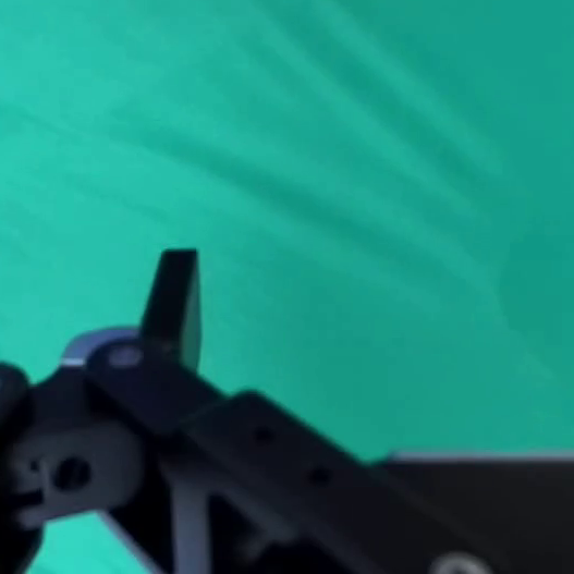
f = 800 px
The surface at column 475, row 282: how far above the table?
approximately 0.000 m
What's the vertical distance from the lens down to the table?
approximately 0.578 m
